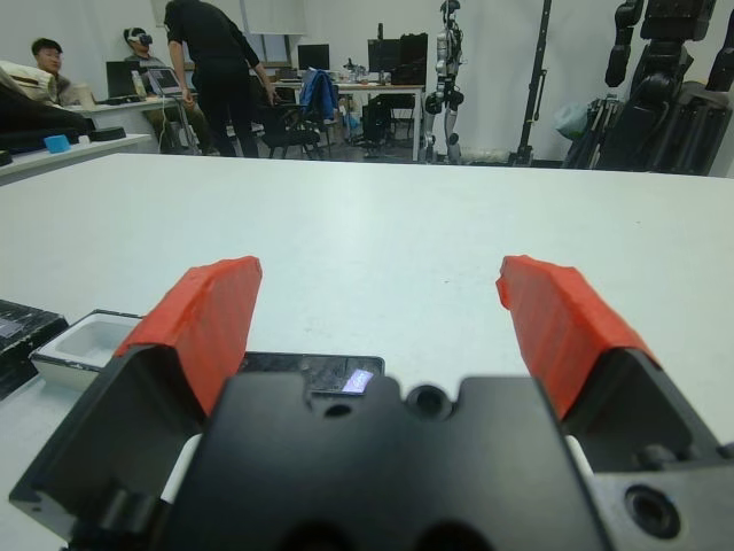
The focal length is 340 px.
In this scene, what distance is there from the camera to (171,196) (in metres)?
0.491

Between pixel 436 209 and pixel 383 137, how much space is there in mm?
2852

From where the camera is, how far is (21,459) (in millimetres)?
158

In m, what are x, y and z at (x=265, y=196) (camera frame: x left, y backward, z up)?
(0.159, -0.483, 0.142)

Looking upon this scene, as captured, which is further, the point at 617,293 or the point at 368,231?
the point at 368,231

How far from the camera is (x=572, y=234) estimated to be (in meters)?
0.356

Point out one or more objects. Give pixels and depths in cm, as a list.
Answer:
- box (86, 344): 21.2 cm

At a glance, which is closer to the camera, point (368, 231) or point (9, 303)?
point (9, 303)

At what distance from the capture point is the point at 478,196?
18.37 inches

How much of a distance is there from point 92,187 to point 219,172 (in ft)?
0.631

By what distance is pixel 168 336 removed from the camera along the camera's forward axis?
7.2cm

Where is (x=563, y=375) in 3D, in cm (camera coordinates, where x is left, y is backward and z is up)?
(-4.6, -8.5, -1.9)

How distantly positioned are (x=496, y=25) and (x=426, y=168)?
2.690 metres

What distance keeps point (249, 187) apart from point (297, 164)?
0.487ft

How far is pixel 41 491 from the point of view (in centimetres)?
4.8

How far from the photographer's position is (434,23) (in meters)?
2.676

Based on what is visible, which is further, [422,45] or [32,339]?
[422,45]

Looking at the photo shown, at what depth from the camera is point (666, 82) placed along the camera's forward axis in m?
1.216
